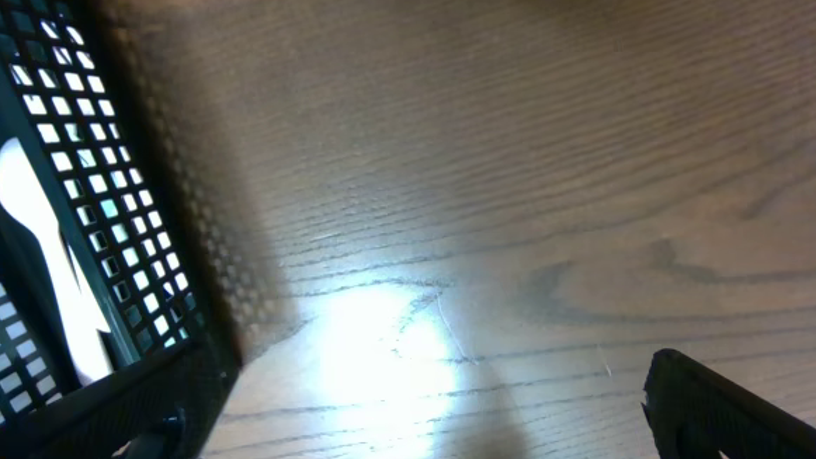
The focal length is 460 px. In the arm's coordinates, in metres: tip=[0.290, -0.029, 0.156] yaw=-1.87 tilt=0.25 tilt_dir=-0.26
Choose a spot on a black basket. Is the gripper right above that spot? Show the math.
Black basket: at (59, 101)
Where the gripper would land: (432, 220)
Gap right in the picture ≈ -0.164 m
Gap up in the picture ≈ 0.063 m
Picture right, in the arm's axes = (cos(yaw), sin(yaw)) = (cos(-1.87), sin(-1.87)) = (-0.295, -0.956)
Picture up, in the arm's axes = (-sin(yaw), cos(yaw)) = (0.956, -0.295)
Move = gap right * picture right + gap up * picture up = -0.164 * (-0.295, -0.956) + 0.063 * (0.956, -0.295) = (0.109, 0.138) m
Target = tip + move = (0.290, -0.029) + (0.109, 0.138) = (0.399, 0.109) m
Distance to move = sqrt(0.109^2 + 0.138^2) = 0.176 m
Lined up (within 0.02 m)? 0.176 >= 0.02, so no
